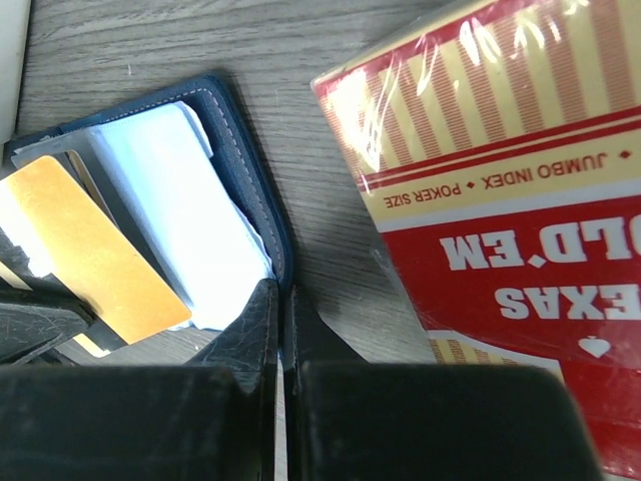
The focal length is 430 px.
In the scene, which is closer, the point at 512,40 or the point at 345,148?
the point at 512,40

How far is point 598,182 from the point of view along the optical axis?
0.064 meters

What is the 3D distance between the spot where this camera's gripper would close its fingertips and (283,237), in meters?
0.022

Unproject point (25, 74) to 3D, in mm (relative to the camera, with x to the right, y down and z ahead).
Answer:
(-120, -67, 167)

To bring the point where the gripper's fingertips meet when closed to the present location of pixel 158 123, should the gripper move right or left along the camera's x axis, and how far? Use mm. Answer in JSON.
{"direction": "left", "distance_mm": 38}

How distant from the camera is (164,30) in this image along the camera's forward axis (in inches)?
4.63

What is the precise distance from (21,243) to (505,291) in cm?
16.7

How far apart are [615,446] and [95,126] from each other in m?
0.169

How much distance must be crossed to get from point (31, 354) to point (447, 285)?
0.177m

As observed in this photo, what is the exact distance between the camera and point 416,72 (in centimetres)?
6.9

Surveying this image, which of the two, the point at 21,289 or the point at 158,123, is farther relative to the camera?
the point at 21,289

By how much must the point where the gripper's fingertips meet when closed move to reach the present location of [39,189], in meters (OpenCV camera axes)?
(-0.090, -0.036, 0.002)

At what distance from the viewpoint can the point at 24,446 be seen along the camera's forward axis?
0.029m

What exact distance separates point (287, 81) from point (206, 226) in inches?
2.49

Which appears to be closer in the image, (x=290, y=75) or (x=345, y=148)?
(x=345, y=148)

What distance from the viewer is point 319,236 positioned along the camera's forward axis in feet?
0.428

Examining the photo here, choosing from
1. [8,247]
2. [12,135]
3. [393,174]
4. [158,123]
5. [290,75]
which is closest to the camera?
[393,174]

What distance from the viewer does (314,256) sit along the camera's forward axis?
0.136m

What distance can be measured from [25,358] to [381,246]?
0.162 m

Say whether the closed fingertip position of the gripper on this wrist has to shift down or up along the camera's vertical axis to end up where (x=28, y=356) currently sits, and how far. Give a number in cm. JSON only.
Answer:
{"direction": "down", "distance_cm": 3.2}

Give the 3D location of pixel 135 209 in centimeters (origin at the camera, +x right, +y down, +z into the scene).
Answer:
(-7.1, -1.2, 16.1)

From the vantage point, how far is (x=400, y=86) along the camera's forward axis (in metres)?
0.071

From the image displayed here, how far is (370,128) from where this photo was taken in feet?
0.256

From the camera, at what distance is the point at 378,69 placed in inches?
2.82

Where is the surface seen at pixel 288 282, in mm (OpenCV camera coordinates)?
(-11, 14, 141)

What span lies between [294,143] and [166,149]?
0.158 ft

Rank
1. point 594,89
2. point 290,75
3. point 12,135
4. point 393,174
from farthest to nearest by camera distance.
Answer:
point 12,135 → point 290,75 → point 393,174 → point 594,89
